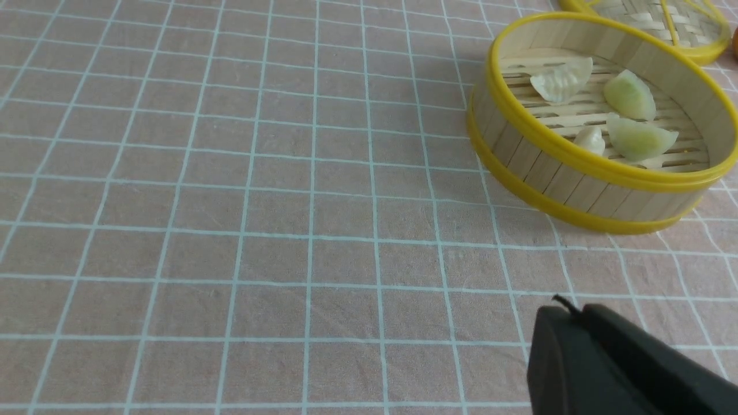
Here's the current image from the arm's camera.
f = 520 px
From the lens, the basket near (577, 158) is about 37.4 cm away.
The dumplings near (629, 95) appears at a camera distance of 46.0 cm.
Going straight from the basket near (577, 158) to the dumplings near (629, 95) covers 13.3 cm.
